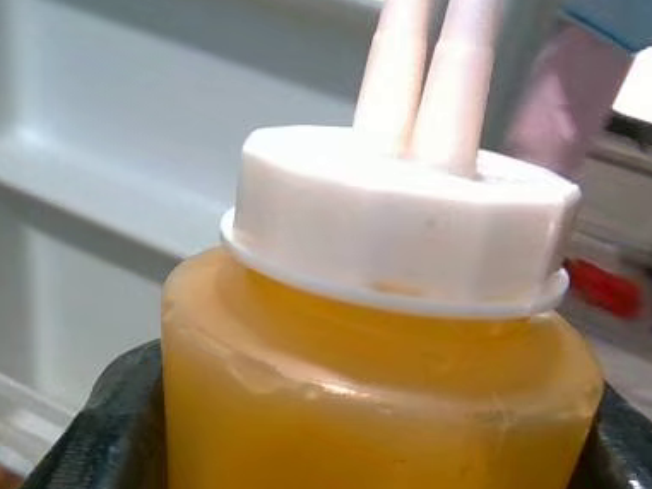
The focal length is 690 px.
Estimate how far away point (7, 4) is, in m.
0.52
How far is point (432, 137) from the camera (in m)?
0.07
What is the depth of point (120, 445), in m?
0.07
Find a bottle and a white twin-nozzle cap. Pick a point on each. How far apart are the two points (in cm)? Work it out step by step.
Bottle: at (384, 392), depth ≈ 5.9 cm
White twin-nozzle cap: at (384, 212), depth ≈ 5.8 cm
Gap across the image ≈ 1.5 cm
Depth gap = 5.9 − 5.8 = 0.1 cm
Total distance = √(gap across the image² + depth gap²) = √(1.5² + 0.1²) = 1.5 cm
